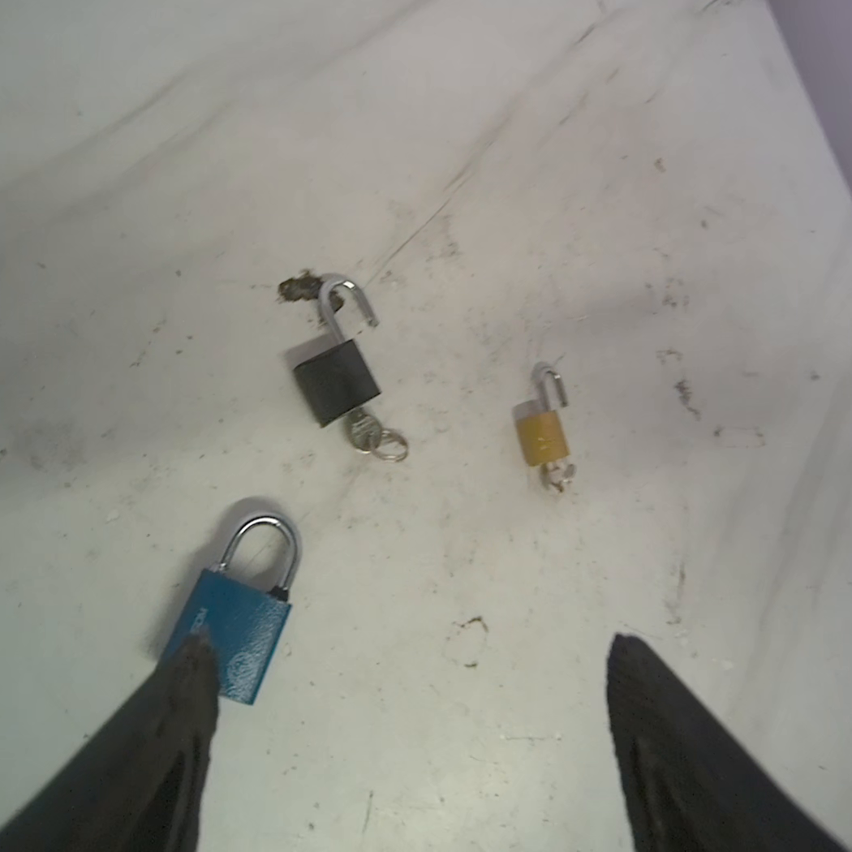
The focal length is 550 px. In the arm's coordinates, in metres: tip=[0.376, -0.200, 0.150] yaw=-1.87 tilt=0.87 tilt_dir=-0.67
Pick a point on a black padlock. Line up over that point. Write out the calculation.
Black padlock: pixel (333, 376)
Going straight down, the gripper lands at: (276, 611)
Error right in the image ≈ 0.019 m
Error up in the image ≈ 0.091 m
Image right, in the arm's axes = (cos(yaw), sin(yaw)) = (cos(-1.87), sin(-1.87)) = (-0.295, -0.956)
Image up, in the arm's axes = (-sin(yaw), cos(yaw)) = (0.956, -0.295)
Move = error right × image right + error up × image up = 0.019 × (-0.295, -0.956) + 0.091 × (0.956, -0.295) = (0.081, -0.045) m
Target = tip + move = (0.376, -0.200) + (0.081, -0.045) = (0.457, -0.245) m
Distance to move = √(0.081² + (-0.045)²) = 0.093 m
Lined up already (within 0.02 m)? 0.093 ≥ 0.02, so no
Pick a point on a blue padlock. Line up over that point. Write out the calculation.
Blue padlock: pixel (242, 613)
Going straight down, the gripper lands at: (276, 611)
Error right in the image ≈ -0.013 m
Error up in the image ≈ 0.000 m
Image right, in the arm's axes = (cos(yaw), sin(yaw)) = (cos(-1.87), sin(-1.87)) = (-0.295, -0.956)
Image up, in the arm's axes = (-sin(yaw), cos(yaw)) = (0.956, -0.295)
Move = error right × image right + error up × image up = -0.013 × (-0.295, -0.956) + 0.000 × (0.956, -0.295) = (0.004, 0.012) m
Target = tip + move = (0.376, -0.200) + (0.004, 0.012) = (0.380, -0.188) m
Distance to move = √(0.004² + 0.012²) = 0.013 m
Lined up already (within 0.02 m)? 0.013 < 0.02, so yes
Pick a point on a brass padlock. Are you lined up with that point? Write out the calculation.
Brass padlock: pixel (544, 448)
Going straight down, the gripper lands at: (276, 611)
Error right in the image ≈ 0.137 m
Error up in the image ≈ 0.068 m
Image right, in the arm's axes = (cos(yaw), sin(yaw)) = (cos(-1.87), sin(-1.87)) = (-0.295, -0.956)
Image up, in the arm's axes = (-sin(yaw), cos(yaw)) = (0.956, -0.295)
Move = error right × image right + error up × image up = 0.137 × (-0.295, -0.956) + 0.068 × (0.956, -0.295) = (0.025, -0.151) m
Target = tip + move = (0.376, -0.200) + (0.025, -0.151) = (0.401, -0.351) m
Distance to move = √(0.025² + (-0.151)²) = 0.153 m
Lined up (within 0.02 m)? 0.153 ≥ 0.02, so no
